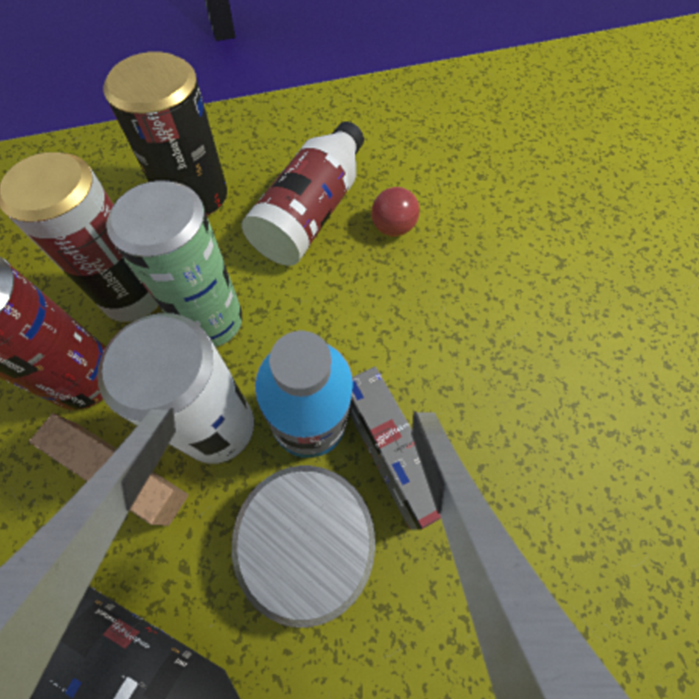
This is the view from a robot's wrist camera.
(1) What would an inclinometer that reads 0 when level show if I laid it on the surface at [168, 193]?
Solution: 0°
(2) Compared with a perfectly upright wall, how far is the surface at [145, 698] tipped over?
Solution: 62°
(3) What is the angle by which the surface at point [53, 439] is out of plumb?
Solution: 90°
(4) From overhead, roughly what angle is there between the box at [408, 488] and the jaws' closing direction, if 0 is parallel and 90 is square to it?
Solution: 63°
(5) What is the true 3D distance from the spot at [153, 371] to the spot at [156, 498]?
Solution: 113 mm
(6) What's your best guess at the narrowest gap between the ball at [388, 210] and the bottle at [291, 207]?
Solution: 27 mm
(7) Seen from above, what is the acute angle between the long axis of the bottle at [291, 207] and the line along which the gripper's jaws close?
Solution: 62°
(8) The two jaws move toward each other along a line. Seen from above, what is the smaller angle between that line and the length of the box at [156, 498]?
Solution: 28°
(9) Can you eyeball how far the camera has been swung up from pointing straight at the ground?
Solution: 23°
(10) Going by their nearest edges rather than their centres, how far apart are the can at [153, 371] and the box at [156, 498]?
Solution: 21 mm
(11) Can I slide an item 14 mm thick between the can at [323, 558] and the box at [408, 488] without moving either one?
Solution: Yes
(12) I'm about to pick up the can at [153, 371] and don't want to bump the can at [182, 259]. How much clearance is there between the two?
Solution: 36 mm
